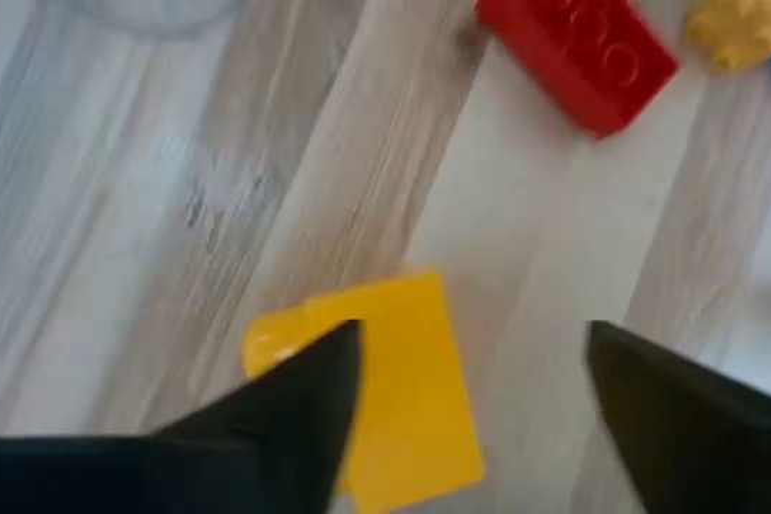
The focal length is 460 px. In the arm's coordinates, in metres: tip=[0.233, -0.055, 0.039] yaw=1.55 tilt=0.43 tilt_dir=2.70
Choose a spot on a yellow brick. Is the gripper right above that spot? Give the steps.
Yellow brick: pixel (393, 386)
Where the gripper would land: (461, 332)
Offset right in the picture ≈ -0.019 m
Offset up in the picture ≈ -0.014 m
Picture right, in the arm's axes = (cos(yaw), sin(yaw)) = (cos(1.55), sin(1.55)) = (0.021, 1.000)
Picture up, in the arm's axes = (-sin(yaw), cos(yaw)) = (-1.000, 0.021)
Move = offset right × picture right + offset up × picture up = -0.019 × (0.021, 1.000) + (-0.014) × (-1.000, 0.021) = (0.014, -0.019) m
New position = tip + move = (0.233, -0.055) + (0.014, -0.019) = (0.247, -0.074) m
Distance to move = √(0.014² + (-0.019)²) = 0.024 m
Lined up (within 0.02 m)? 0.024 ≥ 0.02, so no
